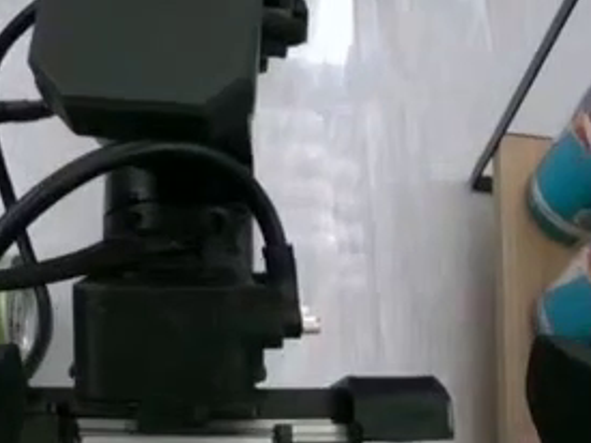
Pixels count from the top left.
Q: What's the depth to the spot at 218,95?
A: 17.2 cm
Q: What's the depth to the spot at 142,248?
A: 19.5 cm
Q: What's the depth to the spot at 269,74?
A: 47.4 cm
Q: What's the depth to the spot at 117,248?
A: 19.4 cm
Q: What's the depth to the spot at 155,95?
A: 16.8 cm
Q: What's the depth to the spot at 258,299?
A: 19.0 cm
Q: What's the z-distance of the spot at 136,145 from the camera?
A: 18.2 cm
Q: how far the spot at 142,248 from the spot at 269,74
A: 29.9 cm
